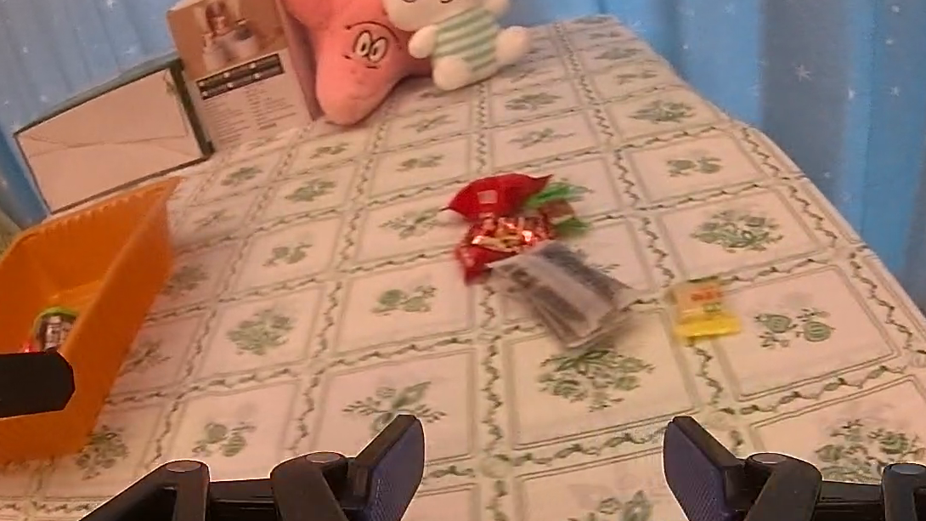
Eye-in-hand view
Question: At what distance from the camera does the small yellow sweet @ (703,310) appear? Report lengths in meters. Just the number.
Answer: 0.306

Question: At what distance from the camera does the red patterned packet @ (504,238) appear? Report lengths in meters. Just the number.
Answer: 0.378

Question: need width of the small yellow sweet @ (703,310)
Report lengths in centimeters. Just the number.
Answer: 2.9

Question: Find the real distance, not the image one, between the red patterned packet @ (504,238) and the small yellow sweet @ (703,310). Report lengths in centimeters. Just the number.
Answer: 13.1

